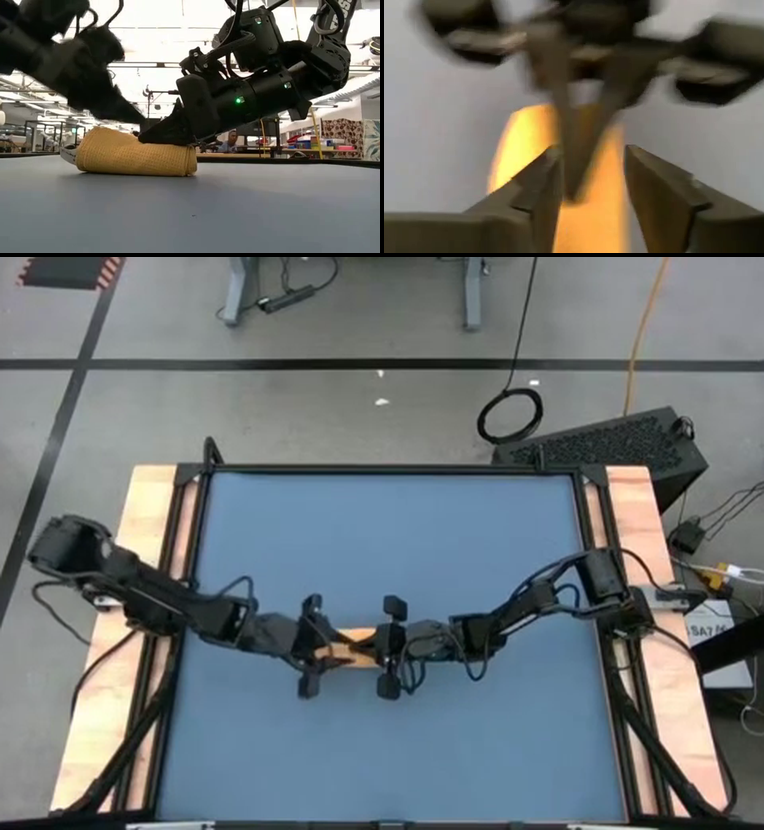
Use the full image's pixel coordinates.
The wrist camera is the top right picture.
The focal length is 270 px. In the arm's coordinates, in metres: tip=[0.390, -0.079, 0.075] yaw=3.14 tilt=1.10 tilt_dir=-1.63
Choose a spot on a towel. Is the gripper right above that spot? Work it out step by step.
Towel: at (586, 212)
Going straight down, the gripper lands at: (584, 192)
Offset right in the picture ≈ 0.002 m
Offset up in the picture ≈ -0.008 m
Picture right, in the arm's axes = (cos(yaw), sin(yaw)) = (cos(3.14), sin(3.14)) = (-1.000, 0.002)
Picture up, in the arm's axes = (-sin(yaw), cos(yaw)) = (-0.002, -1.000)
Move = offset right · picture right + offset up · picture up = 0.002 · (-1.000, 0.002) + (-0.008) · (-0.002, -1.000) = (-0.002, 0.008) m
Goal = tip + move = (0.390, -0.079) + (-0.002, 0.008) = (0.388, -0.071) m
Distance to move = √((-0.002)² + 0.008²) = 0.008 m
Lined up (within 0.02 m)? 0.008 < 0.02, so yes
